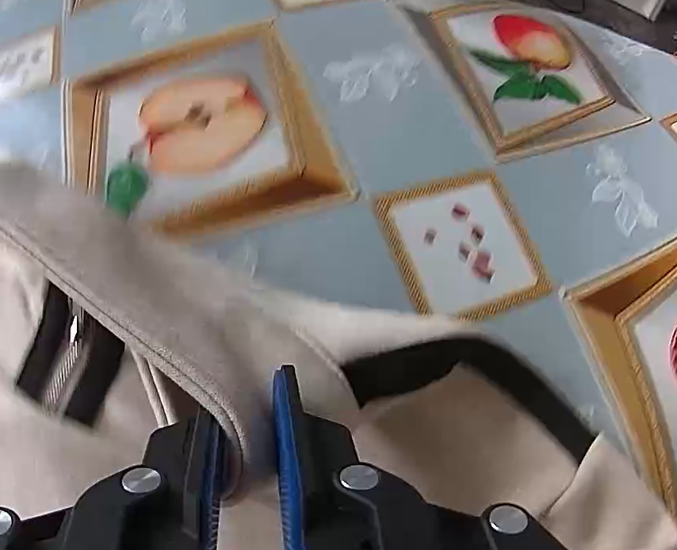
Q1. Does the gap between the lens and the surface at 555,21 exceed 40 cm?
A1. No.

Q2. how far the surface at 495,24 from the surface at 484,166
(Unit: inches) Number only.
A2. 4.9

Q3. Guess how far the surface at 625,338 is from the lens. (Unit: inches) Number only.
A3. 7.8

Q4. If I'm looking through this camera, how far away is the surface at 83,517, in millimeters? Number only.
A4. 60

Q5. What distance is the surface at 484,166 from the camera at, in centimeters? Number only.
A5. 23.5

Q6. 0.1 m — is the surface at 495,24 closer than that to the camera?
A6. No.

